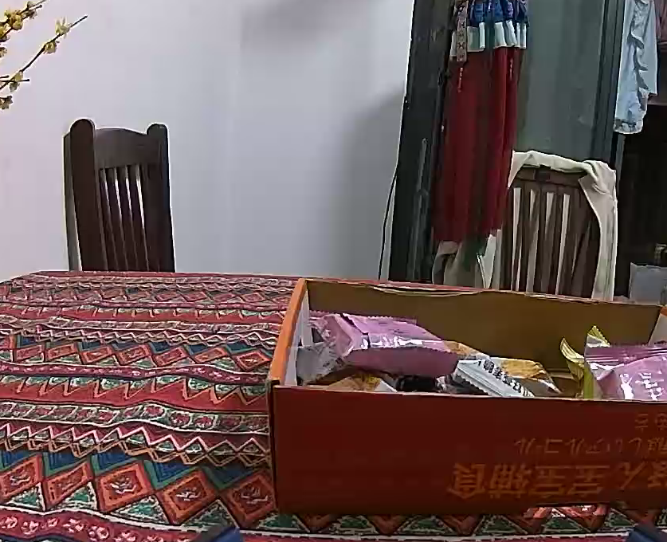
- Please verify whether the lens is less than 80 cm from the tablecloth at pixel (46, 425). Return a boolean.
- true
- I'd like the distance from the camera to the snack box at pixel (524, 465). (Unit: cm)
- Around 26.9 cm.
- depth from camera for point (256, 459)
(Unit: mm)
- The camera is 331 mm from point (256, 459).
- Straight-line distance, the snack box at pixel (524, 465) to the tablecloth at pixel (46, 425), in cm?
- Approximately 30.4 cm.
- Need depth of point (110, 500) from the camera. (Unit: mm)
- Around 281 mm.
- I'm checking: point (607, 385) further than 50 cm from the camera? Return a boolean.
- false
